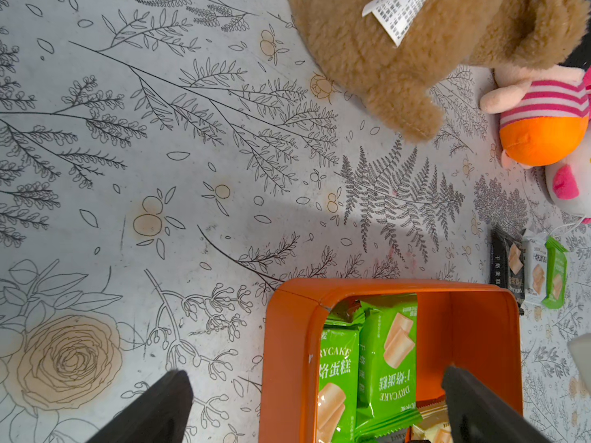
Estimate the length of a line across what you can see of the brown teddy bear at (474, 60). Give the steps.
Physical size ≈ 18.4 cm
Opposite edges: (315, 60), (563, 60)
Size in pixels = 563 - 315 = 248 px
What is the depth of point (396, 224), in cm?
23.4
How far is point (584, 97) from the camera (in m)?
0.28
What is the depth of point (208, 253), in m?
0.16
